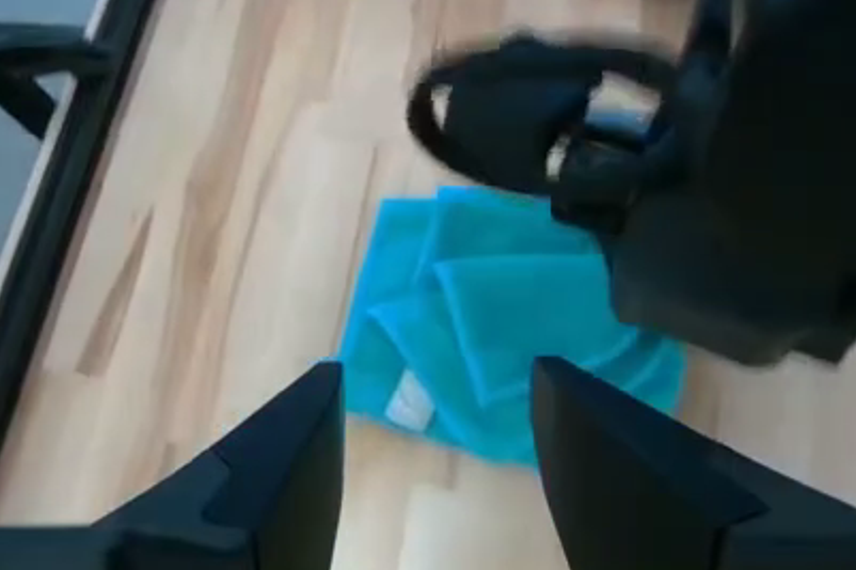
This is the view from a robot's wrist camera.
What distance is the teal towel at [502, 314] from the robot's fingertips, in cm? 23.8 cm.
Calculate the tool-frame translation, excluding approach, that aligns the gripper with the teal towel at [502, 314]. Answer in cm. 5.4 cm right; 8.2 cm down.
